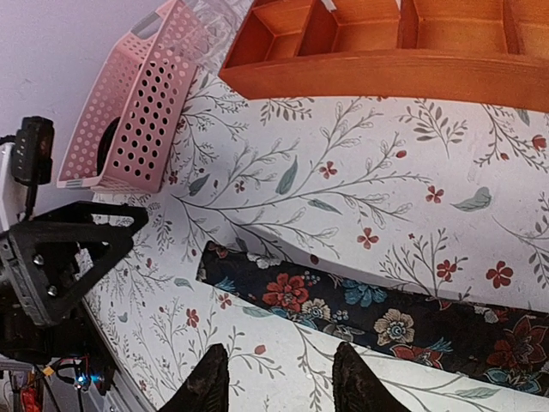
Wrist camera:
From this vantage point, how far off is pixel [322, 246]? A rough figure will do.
21 centimetres
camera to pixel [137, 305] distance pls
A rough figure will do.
31 centimetres
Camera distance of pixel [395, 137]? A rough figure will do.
20 centimetres
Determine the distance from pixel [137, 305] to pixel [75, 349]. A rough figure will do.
16 centimetres
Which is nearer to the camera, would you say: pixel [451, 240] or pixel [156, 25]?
pixel [451, 240]
